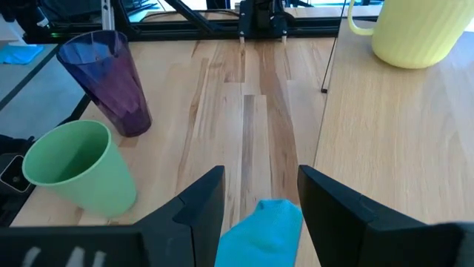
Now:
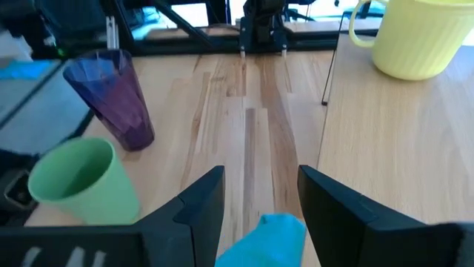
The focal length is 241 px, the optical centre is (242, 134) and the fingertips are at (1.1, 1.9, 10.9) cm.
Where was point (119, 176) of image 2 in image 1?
[115, 161]
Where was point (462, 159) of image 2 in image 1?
[463, 145]
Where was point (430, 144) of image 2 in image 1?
[431, 131]
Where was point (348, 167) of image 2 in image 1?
[347, 154]
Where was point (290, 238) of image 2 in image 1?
[287, 224]
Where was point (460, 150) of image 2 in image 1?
[459, 134]
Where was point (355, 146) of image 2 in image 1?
[354, 133]
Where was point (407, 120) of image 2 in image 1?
[408, 108]
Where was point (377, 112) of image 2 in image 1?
[377, 100]
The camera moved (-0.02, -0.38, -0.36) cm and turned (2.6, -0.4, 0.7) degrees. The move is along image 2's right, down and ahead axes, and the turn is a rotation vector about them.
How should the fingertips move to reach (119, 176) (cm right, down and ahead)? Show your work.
Match in image 1: (115, 161)
Lens distortion: small
With the camera's turn undone = (115, 161) rotated by (-2.6, 0.4, -0.7) degrees = (117, 174)
Disparity in x = 117 - 119 = -2 px, too small to triangulate
Estimated depth ≈ 27.1 cm
Right of the camera = (x - centre x) * depth / focal length = (119 - 242) * 27.1 / 241 = -13.8 cm
Down from the camera = (y - centre y) * depth / focal length = (176 - 134) * 27.1 / 241 = 4.7 cm
From the fingertips = (right, down, depth) - fingertips = (-13.8, 4.7, 27.1) - (1.1, 1.9, 10.9) = (-14.9, 2.8, 16.2) cm
Between the fingers? no
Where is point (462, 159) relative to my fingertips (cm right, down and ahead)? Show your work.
Match in image 1: (463, 145)
Lens distortion: small
With the camera's turn undone = (463, 145) rotated by (-2.6, 0.4, -0.7) degrees = (467, 153)
Disparity in y = 153 - 159 = -6 px, too small to triangulate
Estimated depth ≈ 20.8 cm
Right of the camera ≈ 19.3 cm
Down from the camera ≈ 2.1 cm
From the fingertips = (right, down, depth) - fingertips = (19.3, 2.1, 20.8) - (1.1, 1.9, 10.9) = (18.2, 0.2, 9.9) cm
Between the fingers? no
